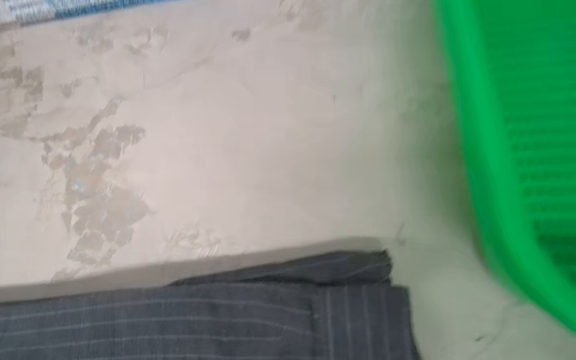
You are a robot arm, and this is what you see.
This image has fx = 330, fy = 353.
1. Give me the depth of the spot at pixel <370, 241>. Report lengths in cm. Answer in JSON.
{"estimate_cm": 27.6}
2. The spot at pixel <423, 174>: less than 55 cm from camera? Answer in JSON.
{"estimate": true}
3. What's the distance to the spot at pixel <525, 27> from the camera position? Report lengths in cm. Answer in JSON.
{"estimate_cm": 34.3}
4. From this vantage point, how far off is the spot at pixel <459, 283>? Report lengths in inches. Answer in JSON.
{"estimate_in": 10.4}
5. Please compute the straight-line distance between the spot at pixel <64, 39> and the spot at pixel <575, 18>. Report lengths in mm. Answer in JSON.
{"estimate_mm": 539}
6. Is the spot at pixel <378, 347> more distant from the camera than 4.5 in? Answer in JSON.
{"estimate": true}
